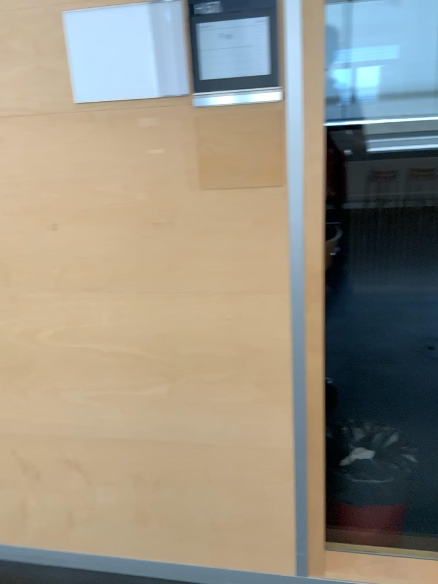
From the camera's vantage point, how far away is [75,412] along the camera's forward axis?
1.73m

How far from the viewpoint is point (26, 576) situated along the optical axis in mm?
1954

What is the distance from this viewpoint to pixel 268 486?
1714 millimetres

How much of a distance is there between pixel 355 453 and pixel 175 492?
110 cm

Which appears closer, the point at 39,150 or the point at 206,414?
the point at 39,150

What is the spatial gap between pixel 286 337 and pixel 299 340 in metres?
0.06

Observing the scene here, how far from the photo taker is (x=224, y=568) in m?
1.85

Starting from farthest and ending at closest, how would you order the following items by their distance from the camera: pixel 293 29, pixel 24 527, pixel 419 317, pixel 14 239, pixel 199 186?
pixel 419 317 → pixel 24 527 → pixel 14 239 → pixel 199 186 → pixel 293 29

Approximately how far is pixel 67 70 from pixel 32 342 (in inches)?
31.0

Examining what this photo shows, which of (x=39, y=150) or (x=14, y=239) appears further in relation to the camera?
(x=14, y=239)

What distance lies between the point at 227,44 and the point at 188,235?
474 millimetres

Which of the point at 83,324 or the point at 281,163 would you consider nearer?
the point at 281,163

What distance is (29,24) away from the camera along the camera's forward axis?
1.36 metres

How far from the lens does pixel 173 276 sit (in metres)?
1.53

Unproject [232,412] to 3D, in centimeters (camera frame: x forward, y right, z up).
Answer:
(164, 4, -36)

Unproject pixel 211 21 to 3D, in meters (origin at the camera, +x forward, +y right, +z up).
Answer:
(1.28, -0.02, 0.62)

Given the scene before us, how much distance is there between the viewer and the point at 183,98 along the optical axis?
1.36 meters

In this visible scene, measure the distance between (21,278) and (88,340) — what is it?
0.86 feet

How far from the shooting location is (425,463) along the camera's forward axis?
244 centimetres

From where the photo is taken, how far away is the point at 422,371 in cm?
328

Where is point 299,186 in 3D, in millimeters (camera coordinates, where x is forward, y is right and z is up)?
(1421, 206, 272)

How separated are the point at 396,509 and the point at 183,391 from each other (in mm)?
1058

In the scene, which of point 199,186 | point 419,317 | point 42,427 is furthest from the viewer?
point 419,317
